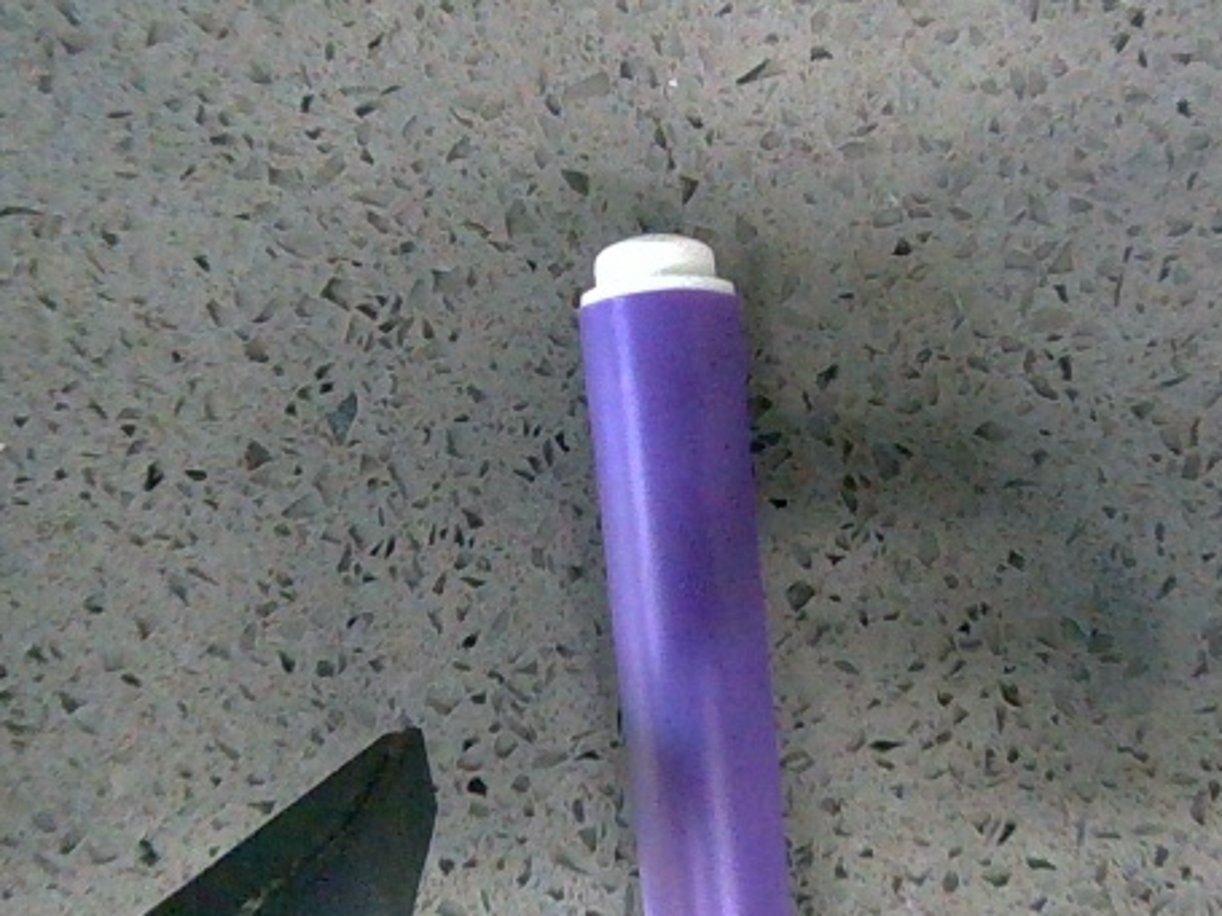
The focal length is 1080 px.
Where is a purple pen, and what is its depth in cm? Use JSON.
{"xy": [659, 321], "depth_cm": 10.1}
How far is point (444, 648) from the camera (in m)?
0.12
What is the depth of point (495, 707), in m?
0.12
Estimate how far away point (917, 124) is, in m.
0.12
